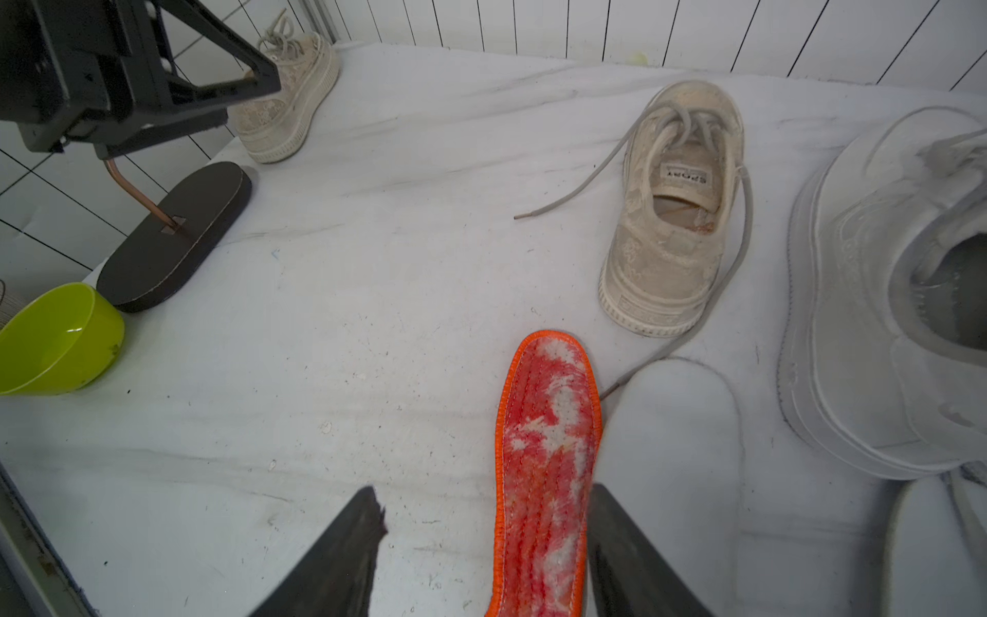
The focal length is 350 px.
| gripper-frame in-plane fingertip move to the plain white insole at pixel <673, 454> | 129mm right and 99mm down |
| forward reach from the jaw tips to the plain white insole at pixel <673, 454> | 106mm |
